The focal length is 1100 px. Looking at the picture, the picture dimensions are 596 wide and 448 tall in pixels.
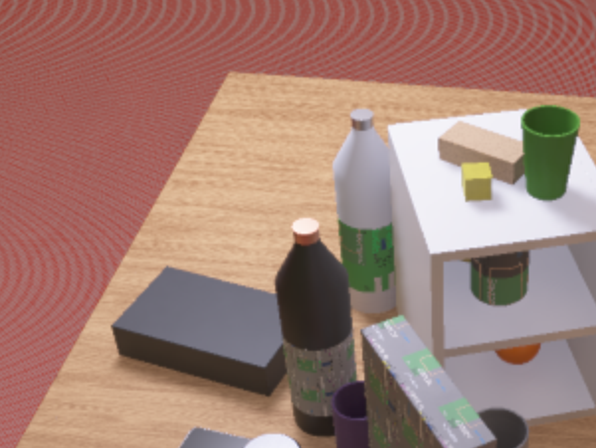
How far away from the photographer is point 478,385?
4.792 ft

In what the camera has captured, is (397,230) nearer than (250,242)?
Yes

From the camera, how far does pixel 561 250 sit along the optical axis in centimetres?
144.1

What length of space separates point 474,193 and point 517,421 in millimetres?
290

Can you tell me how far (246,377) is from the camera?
150.1cm

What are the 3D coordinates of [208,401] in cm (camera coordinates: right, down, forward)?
(-11.9, 23.9, 151.0)

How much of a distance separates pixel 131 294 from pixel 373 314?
366mm

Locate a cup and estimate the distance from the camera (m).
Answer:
[549, 151], 1.231 m

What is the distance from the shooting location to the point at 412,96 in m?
2.12

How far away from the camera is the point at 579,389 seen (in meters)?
1.43

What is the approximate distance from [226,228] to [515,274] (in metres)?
0.62

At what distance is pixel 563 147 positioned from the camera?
4.030ft

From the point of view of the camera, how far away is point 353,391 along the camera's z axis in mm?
1379

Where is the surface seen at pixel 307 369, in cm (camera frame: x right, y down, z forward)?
(1.1, 17.9, 136.5)

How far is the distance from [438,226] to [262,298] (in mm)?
402

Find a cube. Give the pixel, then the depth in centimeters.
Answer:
(476,181), 127.6 centimeters

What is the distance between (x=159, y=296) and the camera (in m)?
1.61
